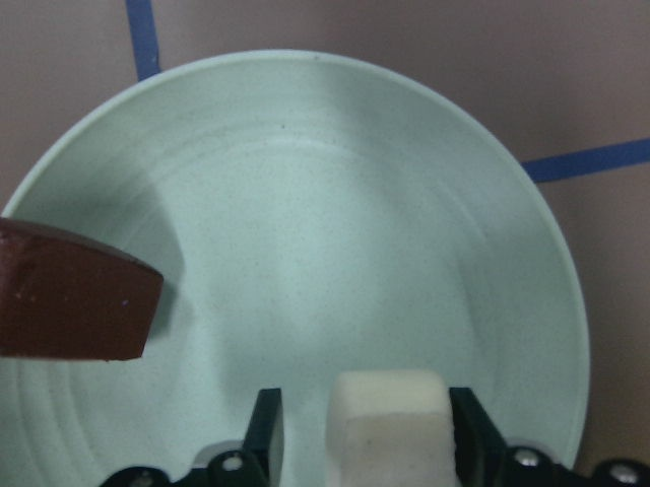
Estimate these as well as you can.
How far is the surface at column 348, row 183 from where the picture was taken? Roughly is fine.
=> ~18 centimetres.
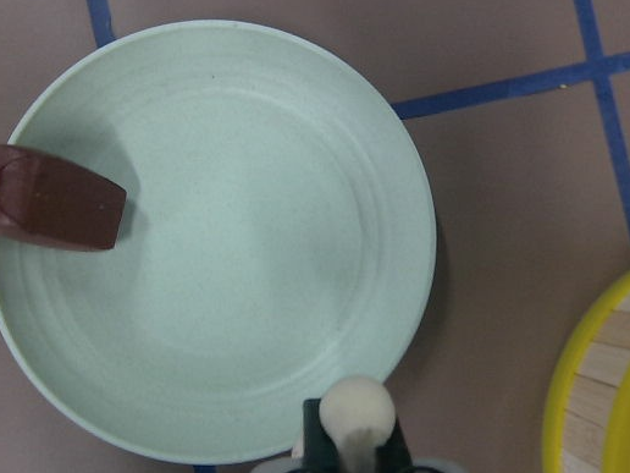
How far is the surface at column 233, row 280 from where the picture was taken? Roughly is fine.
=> ~27 centimetres.
